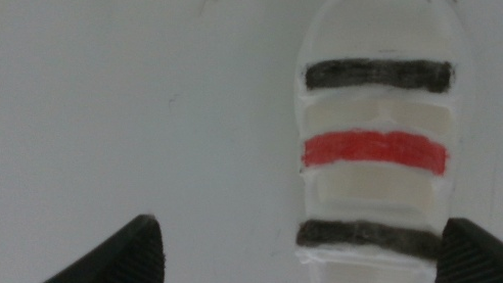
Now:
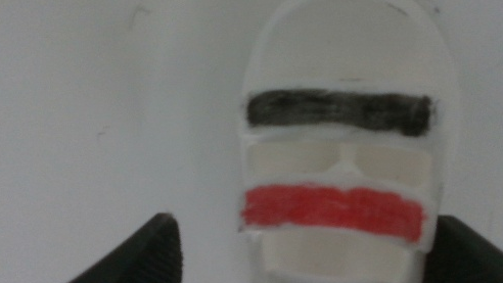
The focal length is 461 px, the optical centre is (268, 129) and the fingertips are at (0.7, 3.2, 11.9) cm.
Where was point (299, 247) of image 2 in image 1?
[349, 178]
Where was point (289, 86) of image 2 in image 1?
[339, 57]
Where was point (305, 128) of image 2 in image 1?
[352, 88]
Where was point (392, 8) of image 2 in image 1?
out of view
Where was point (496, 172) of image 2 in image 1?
[500, 129]
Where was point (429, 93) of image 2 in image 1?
[449, 60]
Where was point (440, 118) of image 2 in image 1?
[457, 78]
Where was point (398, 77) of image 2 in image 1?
[424, 48]
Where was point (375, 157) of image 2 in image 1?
[407, 111]
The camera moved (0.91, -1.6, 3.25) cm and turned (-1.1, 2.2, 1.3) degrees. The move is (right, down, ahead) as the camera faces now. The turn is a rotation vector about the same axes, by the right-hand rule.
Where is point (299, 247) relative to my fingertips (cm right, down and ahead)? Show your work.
In image 1: (349, 178)
Lens distortion: small
Corrected for the turn = (349, 178) rotated by (1.1, -2.2, -1.3) degrees = (332, 167)
Disparity in y = 167 − 247 = -80 px
Pixels from centre = 167 − 129 = 38 px
Depth = (focal length × move down − pixels from centre × move ahead) / disparity = (461 × (-1.6) − 38 × 3.25) / (-80) = (-737.6 − 123.5) / (-80) = -861.1 / (-80) = 10.8 cm
Right of the camera = (x − centre x) × depth / focal length = (299 − 268) × 10.8 / 461 = 0.7 cm
Down from the camera = (y − centre y) × depth / focal length = (247 − 129) × 10.8 / 461 = 2.8 cm
Offset = (right, down, depth) − fingertips = (0.7, 2.8, 10.8) − (0.7, 3.2, 11.9) = (0.0, -0.4, -1.1) cm
If I closed now, would that point be between the fingertips? yes
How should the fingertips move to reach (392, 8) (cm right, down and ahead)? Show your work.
In image 1: out of view, so can't triangulate
Estimated depth ≈ 11.1 cm
Right of the camera = (x − centre x) × depth / focal length = (392 − 268) × 11.1 / 461 = 3.0 cm
Down from the camera = (y − centre y) × depth / focal length = (8 − 129) × 11.1 / 461 = -2.9 cm
Offset = (right, down, depth) − fingertips = (3.0, -2.9, 11.1) − (0.7, 3.2, 11.9) = (2.3, -6.1, -0.8) cm
If I closed now, would that point be between the fingertips? no
